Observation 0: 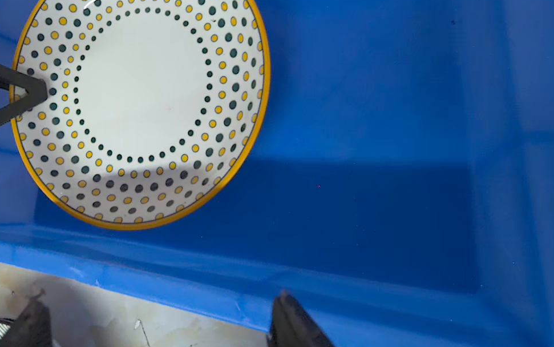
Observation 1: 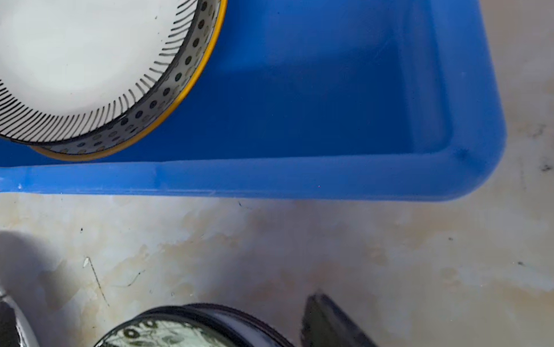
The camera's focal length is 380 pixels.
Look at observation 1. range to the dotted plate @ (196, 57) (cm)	21
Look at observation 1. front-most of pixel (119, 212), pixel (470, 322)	pixel (470, 322)
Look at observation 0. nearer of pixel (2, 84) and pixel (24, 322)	pixel (24, 322)
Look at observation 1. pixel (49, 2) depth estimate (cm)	25
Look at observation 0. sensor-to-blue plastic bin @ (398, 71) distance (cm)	26
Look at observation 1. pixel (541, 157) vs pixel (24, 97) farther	pixel (24, 97)
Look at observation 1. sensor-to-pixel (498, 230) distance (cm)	21
